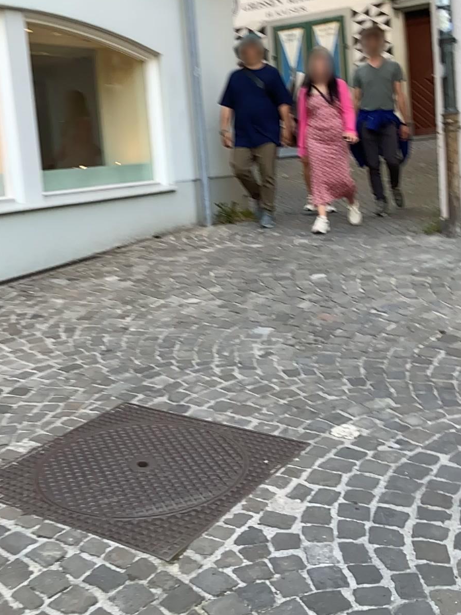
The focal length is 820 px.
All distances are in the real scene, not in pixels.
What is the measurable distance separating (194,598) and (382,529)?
0.57m

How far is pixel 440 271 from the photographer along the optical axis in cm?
501

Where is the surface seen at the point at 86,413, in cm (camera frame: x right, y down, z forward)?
(-56, 41, 318)

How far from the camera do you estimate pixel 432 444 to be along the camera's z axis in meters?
2.78

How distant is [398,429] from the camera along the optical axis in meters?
2.91

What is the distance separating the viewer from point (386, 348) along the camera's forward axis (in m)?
3.76

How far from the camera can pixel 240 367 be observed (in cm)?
364

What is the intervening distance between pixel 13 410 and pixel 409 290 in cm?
238

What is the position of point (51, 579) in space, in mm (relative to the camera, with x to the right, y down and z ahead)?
(-452, 684, 2115)

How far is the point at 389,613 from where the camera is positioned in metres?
1.96

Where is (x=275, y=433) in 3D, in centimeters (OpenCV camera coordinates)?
(15, 44, 294)

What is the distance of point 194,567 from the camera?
2148 millimetres

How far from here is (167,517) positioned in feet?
7.83

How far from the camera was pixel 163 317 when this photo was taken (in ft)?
14.6
